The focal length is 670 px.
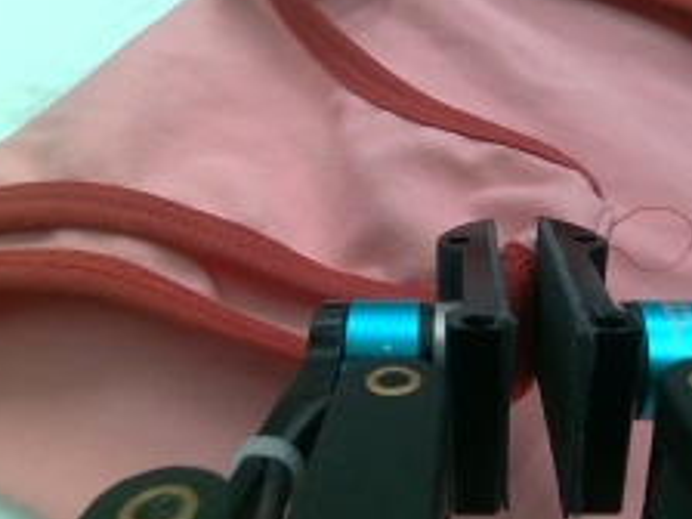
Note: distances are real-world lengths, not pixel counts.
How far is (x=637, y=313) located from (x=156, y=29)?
0.167 meters

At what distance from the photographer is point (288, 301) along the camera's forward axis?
0.134m

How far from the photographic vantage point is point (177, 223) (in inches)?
5.33

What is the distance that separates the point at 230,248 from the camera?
5.23 inches

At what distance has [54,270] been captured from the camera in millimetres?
124

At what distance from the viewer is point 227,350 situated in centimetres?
13.1

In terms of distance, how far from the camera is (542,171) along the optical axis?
0.157m

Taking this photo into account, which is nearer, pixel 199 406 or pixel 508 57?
pixel 199 406

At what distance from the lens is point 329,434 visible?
0.066m

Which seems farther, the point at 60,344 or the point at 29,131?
the point at 29,131

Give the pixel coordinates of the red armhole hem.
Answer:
(514,273)

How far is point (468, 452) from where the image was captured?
0.271ft

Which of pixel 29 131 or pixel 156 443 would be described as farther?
pixel 29 131

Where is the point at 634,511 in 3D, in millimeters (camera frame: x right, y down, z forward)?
(51, 45, 112)

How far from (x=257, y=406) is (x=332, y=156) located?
0.072 metres

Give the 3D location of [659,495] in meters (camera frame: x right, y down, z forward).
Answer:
(0.036, 0.028, 0.073)

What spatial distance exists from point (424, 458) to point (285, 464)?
16mm

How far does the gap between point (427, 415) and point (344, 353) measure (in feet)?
0.068
